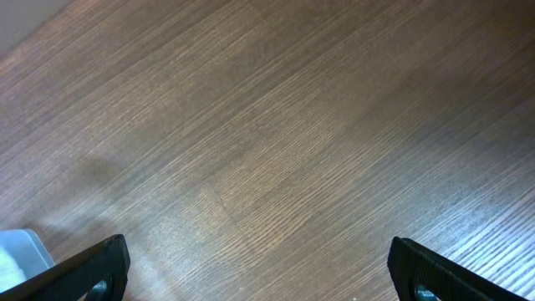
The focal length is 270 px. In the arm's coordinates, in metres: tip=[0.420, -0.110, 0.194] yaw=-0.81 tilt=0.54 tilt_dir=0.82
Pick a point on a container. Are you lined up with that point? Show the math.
Container: at (15, 250)
Spot straight below the gripper: (272, 202)
Error right in the image: about -0.270 m
Error up in the image: about -0.052 m
Image right, in the arm's axes = (cos(yaw), sin(yaw)) = (cos(-0.81), sin(-0.81)) = (0.689, -0.724)
Image up, in the arm's axes = (-sin(yaw), cos(yaw)) = (0.724, 0.689)
Move = error right * image right + error up * image up = -0.270 * (0.689, -0.724) + (-0.052) * (0.724, 0.689) = (-0.224, 0.160) m
Goal = tip + move = (0.420, -0.110) + (-0.224, 0.160) = (0.196, 0.050) m
Length of the move = sqrt((-0.224)^2 + 0.160^2) = 0.275 m
Lined up (within 0.02 m)? 0.275 >= 0.02, so no
